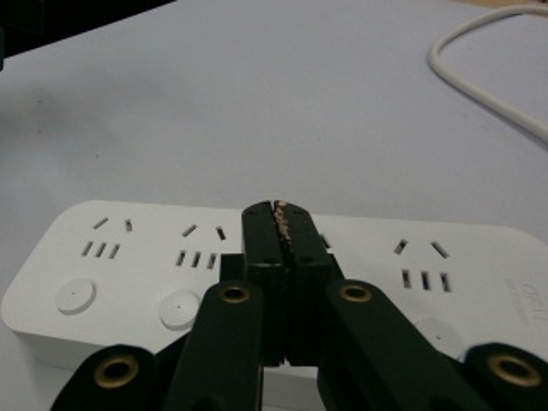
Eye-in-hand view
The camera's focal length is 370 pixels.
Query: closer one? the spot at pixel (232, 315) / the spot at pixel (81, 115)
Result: the spot at pixel (232, 315)
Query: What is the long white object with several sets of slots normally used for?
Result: Plugging in electrical devices
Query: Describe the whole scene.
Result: A black gripper with brass-colored rings at its joints reaches in from the bottom, its jaws closed together. Behind it, a white power strip with round buttons lies on a pale grey surface. A white cable curves across the surface at the upper right, and a dark shape fills the upper left corner.
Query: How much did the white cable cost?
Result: The photo can't show its price.
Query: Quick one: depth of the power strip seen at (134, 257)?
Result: approx. 14 cm
